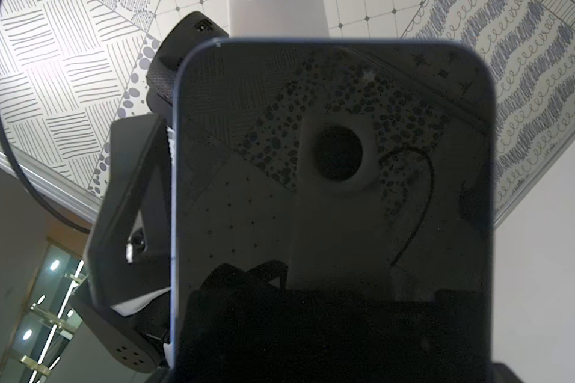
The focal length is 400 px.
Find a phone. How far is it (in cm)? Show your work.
Position in the image: (333, 153)
Endpoints: (172, 281), (490, 283)
Apparent span = √((490 − 172)² + (283 − 281)²) = 318 px
True span ≈ 7.0 cm
Distance = focal length × true span / apparent span = 400 × 7.0 / 318 = 8.8 cm
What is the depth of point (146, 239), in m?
0.159
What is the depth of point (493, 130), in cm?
9.1
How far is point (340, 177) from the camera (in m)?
0.090
